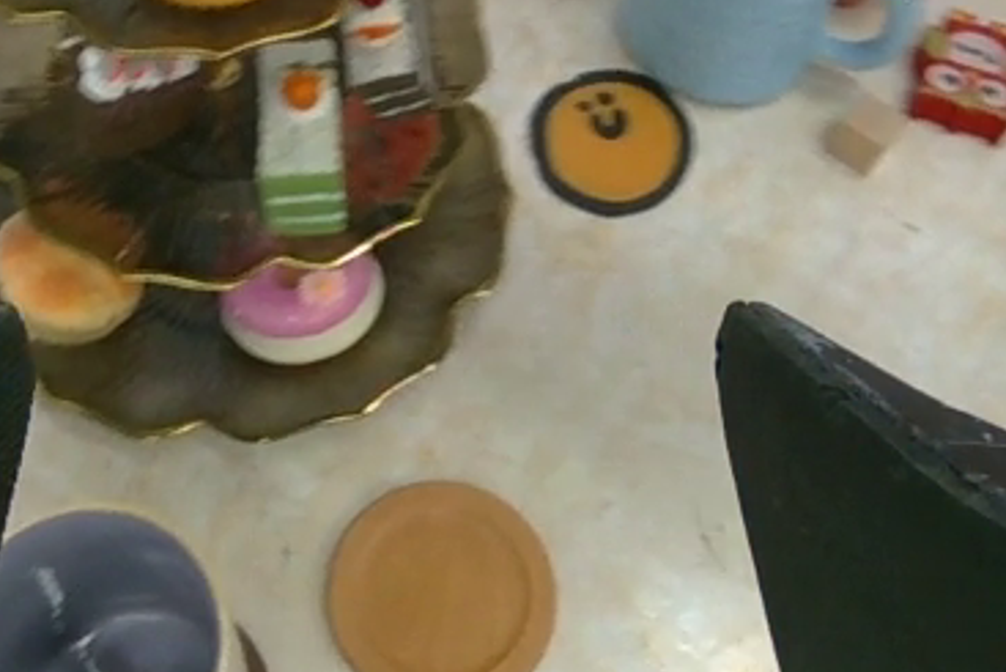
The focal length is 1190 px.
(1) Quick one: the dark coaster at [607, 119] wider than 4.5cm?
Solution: Yes
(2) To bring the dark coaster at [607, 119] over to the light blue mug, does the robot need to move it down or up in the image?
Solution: up
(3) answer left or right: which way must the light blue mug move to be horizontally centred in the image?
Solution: left
